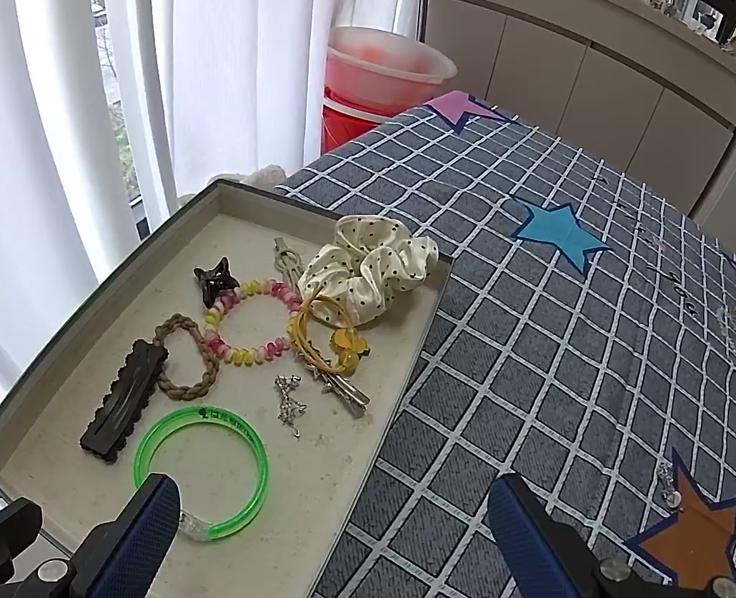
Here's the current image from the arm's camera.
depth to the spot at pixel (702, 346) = 370 millimeters.
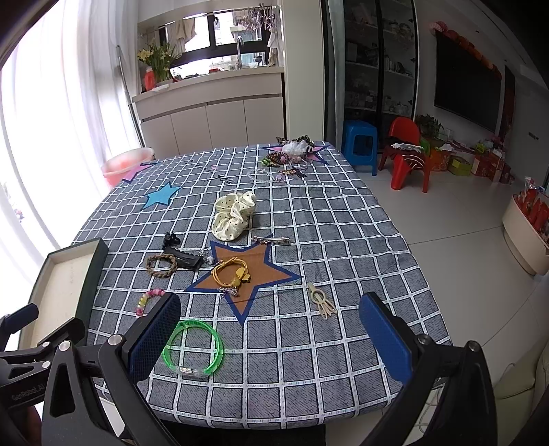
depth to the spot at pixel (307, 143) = 552 millimeters.
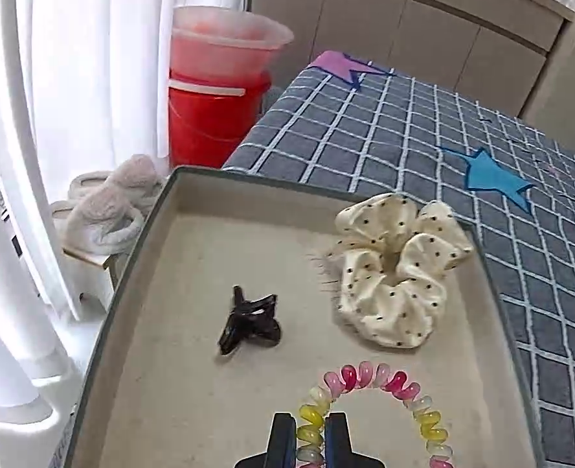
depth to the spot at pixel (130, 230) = 723 millimeters.
